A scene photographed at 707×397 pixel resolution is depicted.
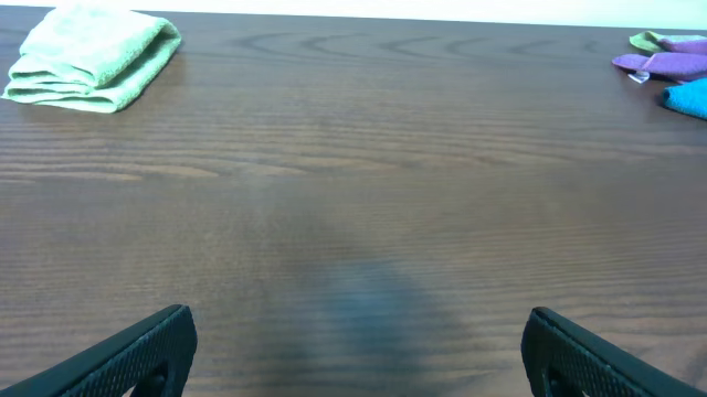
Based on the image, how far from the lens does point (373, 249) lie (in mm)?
268

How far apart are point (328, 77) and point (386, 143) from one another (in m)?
0.133

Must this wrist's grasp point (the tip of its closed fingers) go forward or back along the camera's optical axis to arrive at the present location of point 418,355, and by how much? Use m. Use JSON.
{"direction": "forward", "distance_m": 0.124}

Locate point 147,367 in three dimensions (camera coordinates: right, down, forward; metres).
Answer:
(-0.045, 0.036, 0.076)

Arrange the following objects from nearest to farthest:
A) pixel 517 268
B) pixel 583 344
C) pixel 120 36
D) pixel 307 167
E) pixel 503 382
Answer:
pixel 583 344
pixel 503 382
pixel 517 268
pixel 307 167
pixel 120 36

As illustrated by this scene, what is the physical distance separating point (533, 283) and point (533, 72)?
1.145 ft

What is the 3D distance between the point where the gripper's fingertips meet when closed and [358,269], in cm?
16.1

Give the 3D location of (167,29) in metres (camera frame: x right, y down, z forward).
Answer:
(-0.221, -0.199, 0.415)

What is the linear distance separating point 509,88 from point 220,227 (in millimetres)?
383

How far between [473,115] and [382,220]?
7.63 inches

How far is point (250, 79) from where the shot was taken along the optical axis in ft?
1.341

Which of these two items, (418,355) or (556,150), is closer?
(418,355)

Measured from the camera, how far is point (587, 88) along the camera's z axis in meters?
0.473

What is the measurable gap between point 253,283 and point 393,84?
29.7 centimetres

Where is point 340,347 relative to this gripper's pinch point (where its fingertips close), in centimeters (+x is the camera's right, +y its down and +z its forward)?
(-0.9, 5.7, 12.2)

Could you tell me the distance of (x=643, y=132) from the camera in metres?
0.412

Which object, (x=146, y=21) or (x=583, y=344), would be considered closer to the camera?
(x=583, y=344)

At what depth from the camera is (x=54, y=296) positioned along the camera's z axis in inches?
8.74

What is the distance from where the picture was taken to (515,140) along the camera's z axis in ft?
1.242

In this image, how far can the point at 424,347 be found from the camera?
222mm

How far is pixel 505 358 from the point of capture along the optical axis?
0.222 metres

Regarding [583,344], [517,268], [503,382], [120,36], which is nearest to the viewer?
[583,344]

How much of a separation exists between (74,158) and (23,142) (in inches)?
2.03

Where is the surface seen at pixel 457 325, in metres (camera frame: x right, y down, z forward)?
(0.066, 0.083, 0.234)

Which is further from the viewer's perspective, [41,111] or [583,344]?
[41,111]

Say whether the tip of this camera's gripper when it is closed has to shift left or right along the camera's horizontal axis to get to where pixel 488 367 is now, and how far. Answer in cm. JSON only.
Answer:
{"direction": "right", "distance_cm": 8.2}

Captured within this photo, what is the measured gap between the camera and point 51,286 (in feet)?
0.742
